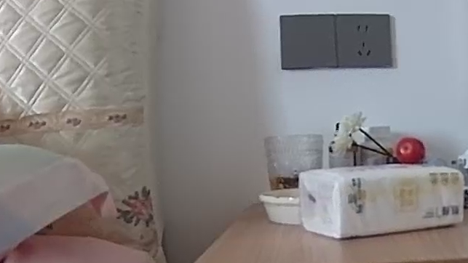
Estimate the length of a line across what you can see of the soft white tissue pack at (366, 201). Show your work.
Actual span ≈ 15.8 cm
Edges: (299, 206), (463, 195)
Apparent span = √((463 − 299)² + (206 − 195)²) = 164 px
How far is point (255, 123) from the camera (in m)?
0.804
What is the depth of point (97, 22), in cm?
64.9
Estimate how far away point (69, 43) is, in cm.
64.1
